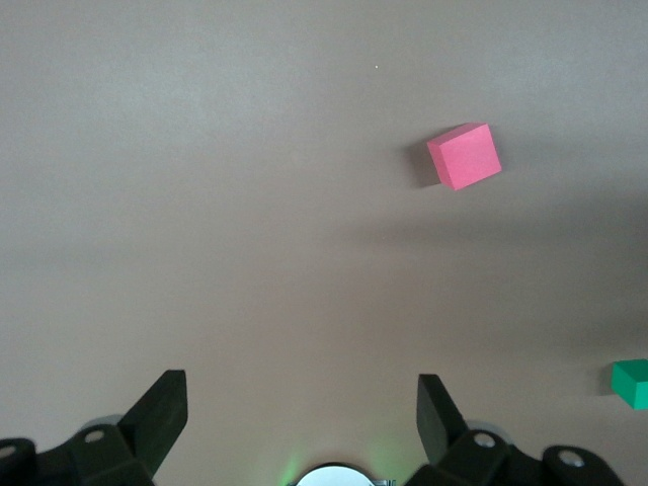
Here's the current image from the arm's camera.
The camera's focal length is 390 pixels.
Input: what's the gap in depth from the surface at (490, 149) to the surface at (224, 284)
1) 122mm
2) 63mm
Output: 1
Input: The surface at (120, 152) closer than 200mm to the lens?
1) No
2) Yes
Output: 1
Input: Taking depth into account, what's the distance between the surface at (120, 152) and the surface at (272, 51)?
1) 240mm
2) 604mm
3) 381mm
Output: 1
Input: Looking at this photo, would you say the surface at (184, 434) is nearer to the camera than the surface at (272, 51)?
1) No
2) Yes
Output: 1
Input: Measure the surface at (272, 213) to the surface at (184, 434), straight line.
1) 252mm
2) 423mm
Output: 2
